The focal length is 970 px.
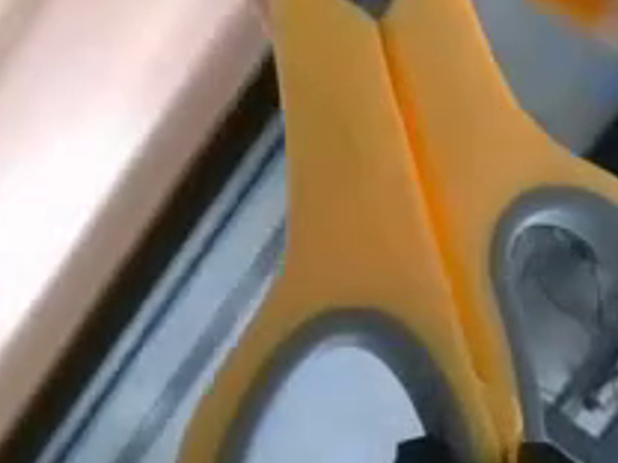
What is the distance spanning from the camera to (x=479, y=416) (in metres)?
0.099

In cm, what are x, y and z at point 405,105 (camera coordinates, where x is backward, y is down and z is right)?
(-11.2, -1.4, 1.1)

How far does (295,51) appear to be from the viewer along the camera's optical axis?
114 mm

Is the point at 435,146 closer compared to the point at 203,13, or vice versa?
the point at 435,146

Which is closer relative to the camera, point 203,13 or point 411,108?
point 411,108

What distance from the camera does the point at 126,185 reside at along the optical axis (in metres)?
0.338

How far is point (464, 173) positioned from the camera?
110 millimetres

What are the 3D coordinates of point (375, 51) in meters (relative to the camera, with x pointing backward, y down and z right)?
(-0.113, -0.020, 0.008)

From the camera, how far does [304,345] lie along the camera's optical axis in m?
0.105

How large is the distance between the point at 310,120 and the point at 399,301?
0.077ft

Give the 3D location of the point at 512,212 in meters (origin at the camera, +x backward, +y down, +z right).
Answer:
(-0.109, -0.002, 0.023)

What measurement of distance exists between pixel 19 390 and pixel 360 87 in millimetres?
274

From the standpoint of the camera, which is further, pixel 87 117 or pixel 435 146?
pixel 87 117

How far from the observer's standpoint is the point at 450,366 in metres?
0.100

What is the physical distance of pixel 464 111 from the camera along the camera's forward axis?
11.2 centimetres

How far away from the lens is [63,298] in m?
0.345

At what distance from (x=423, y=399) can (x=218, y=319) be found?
1.043ft

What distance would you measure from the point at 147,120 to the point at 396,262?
23.6 centimetres

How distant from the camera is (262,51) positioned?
35.1cm

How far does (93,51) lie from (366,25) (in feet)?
0.662
